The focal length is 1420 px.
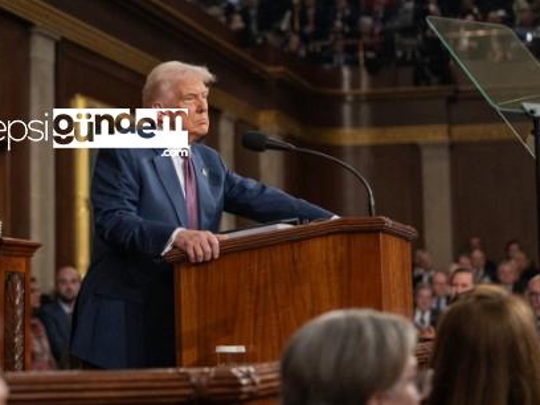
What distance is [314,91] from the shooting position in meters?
18.3

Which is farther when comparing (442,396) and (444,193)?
(444,193)

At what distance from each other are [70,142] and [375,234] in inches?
315

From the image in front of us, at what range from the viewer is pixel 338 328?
2.26m

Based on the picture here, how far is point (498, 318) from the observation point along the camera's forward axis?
2.76 meters

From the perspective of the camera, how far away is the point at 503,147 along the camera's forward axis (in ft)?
60.2

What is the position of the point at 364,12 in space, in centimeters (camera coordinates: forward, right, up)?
(1905, 124, 252)

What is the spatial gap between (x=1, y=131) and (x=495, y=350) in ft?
28.5

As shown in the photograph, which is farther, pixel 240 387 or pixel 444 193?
pixel 444 193

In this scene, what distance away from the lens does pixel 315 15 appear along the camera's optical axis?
1914cm

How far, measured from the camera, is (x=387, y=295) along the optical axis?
393 centimetres

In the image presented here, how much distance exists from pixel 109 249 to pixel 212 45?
11339 mm

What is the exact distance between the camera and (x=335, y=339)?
2.24m

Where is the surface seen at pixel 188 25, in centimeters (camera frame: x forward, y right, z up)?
(1471, -84, 184)

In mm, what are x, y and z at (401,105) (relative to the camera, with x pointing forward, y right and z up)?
(18462, 1661, 1248)

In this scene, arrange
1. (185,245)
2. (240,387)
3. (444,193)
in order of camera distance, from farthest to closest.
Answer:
(444,193) > (185,245) > (240,387)

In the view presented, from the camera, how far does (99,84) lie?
12996mm

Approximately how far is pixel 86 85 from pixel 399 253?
8.86 meters

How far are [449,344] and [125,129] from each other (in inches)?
66.9

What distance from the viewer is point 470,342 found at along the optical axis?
9.12ft

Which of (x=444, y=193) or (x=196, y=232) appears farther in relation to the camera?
(x=444, y=193)

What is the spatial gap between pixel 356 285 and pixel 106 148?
2.84 ft

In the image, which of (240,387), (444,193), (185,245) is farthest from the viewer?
(444,193)
